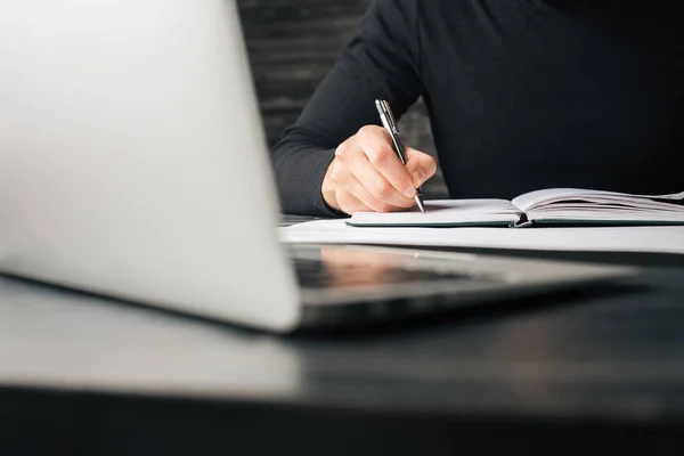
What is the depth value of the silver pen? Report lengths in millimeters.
1054 millimetres
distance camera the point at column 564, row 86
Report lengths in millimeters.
1404 millimetres
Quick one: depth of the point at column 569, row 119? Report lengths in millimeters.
1405 millimetres
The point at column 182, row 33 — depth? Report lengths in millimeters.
567 millimetres
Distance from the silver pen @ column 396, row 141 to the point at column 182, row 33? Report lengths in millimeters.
502 millimetres
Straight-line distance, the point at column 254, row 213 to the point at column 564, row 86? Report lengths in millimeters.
911 millimetres
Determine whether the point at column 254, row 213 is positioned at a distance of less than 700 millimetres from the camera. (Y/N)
Y
